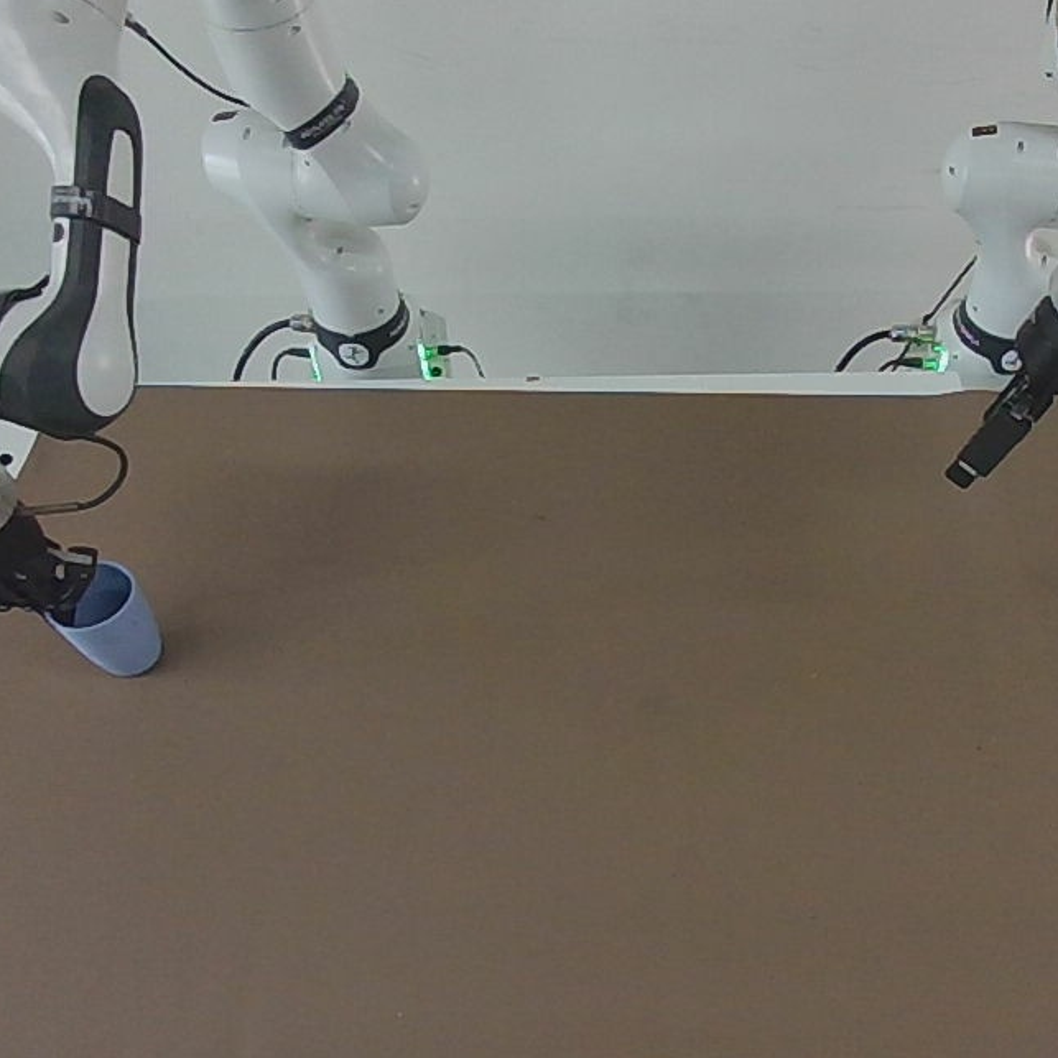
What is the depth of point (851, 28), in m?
1.504
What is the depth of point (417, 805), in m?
0.926
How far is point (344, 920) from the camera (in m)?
0.866
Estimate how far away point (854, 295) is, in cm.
191.4
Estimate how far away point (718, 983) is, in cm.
84.1
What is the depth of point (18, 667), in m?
1.000
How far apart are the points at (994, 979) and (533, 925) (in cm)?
39.0
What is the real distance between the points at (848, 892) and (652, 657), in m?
0.295
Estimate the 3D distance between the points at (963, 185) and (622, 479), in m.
0.501
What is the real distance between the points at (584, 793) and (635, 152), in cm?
115.3
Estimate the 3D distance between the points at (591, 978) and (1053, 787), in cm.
45.7
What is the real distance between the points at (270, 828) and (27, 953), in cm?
20.8
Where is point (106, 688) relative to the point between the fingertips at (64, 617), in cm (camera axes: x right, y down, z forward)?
1.8, 7.0, 3.6
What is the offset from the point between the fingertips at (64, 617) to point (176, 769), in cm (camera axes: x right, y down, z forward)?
11.0, 14.1, -0.9
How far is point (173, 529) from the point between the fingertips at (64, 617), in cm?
18.0
